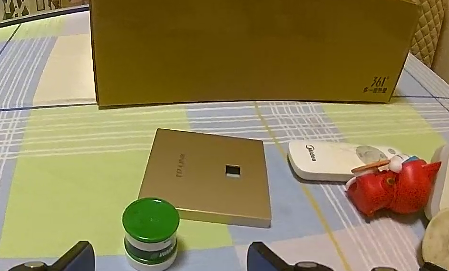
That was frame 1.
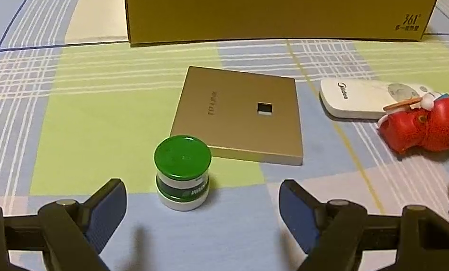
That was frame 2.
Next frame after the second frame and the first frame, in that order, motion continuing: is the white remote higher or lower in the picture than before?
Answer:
lower
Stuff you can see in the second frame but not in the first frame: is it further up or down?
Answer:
down
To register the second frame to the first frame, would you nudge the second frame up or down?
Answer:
down
